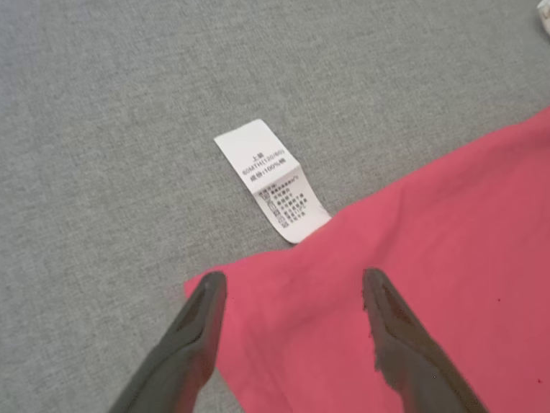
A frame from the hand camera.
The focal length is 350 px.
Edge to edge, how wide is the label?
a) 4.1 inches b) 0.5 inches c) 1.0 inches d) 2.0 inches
c
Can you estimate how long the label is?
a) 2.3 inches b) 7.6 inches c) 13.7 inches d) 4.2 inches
a
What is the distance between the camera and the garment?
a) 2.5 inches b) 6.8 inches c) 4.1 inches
b
